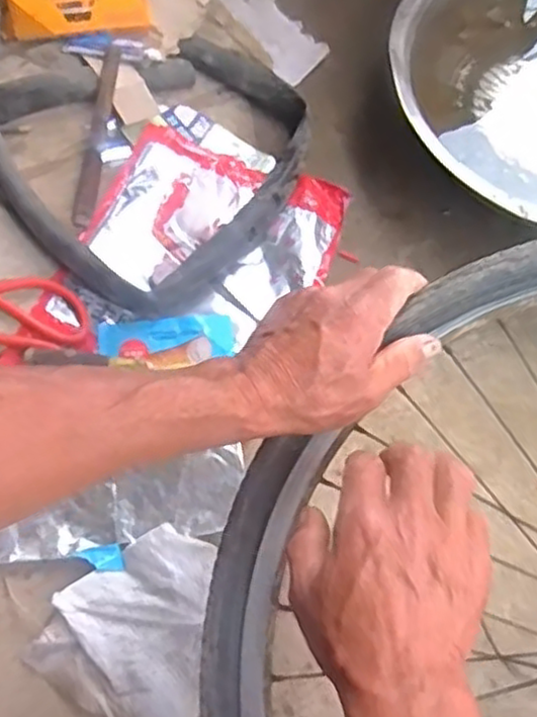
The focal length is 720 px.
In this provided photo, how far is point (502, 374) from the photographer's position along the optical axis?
691 mm

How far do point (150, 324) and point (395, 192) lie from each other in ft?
1.036

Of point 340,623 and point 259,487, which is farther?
point 259,487

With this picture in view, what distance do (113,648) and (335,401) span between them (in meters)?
0.284

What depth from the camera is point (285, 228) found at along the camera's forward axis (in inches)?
29.00

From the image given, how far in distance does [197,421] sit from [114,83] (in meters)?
0.490

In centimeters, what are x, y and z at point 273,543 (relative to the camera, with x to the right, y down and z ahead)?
(0.4, 11.5, 44.0)

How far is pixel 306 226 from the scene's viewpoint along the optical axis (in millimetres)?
737

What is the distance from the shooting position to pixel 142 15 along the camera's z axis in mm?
781

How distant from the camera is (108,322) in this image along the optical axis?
0.685 metres

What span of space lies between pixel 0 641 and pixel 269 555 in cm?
26.9

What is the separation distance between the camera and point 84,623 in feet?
1.828

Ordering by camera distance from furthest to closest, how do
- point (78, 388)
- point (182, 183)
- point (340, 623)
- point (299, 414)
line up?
point (182, 183), point (299, 414), point (78, 388), point (340, 623)

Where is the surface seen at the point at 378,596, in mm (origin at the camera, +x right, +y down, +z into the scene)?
(54, 115, 337)

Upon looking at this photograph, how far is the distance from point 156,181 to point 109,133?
2.81 inches

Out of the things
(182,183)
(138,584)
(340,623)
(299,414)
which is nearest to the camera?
(340,623)

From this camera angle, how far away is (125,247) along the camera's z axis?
70.8cm

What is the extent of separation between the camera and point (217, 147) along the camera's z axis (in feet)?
2.535

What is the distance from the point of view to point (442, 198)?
77.5cm

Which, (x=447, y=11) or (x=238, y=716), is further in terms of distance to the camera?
(x=447, y=11)

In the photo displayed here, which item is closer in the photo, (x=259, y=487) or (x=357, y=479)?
(x=357, y=479)

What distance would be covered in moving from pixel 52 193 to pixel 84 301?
12.1 centimetres

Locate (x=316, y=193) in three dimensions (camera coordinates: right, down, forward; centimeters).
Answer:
(5.2, -17.2, 75.7)
